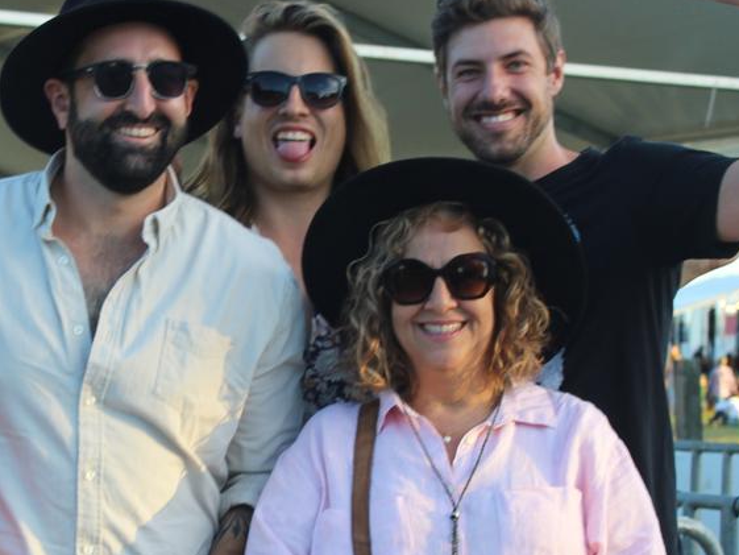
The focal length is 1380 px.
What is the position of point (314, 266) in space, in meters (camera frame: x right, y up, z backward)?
(-0.11, 0.02, -2.86)

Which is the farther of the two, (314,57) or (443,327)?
(314,57)

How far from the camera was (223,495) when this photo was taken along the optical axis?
2.76 meters

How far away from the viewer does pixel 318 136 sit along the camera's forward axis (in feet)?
11.3

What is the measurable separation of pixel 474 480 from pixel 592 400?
0.43 m

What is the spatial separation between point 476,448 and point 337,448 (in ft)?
0.83

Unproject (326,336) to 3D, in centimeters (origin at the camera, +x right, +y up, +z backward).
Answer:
(-9, -13, -295)

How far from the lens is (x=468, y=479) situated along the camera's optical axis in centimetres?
250

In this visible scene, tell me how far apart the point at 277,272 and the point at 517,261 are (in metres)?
0.51

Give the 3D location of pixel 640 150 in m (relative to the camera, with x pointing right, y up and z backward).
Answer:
(0.55, 0.26, -2.92)

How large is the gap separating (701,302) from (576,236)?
86.6 feet

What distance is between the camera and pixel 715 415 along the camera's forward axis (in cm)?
3023

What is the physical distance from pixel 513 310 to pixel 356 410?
35 cm

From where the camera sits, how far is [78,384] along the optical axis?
257 centimetres

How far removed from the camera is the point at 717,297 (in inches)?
1101

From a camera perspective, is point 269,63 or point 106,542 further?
point 269,63

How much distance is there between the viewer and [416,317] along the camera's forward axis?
8.55 ft

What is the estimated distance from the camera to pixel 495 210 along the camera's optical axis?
8.91 feet

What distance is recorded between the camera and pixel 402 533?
2.45 metres

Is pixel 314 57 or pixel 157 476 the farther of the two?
pixel 314 57

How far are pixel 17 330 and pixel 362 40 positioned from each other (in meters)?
8.46
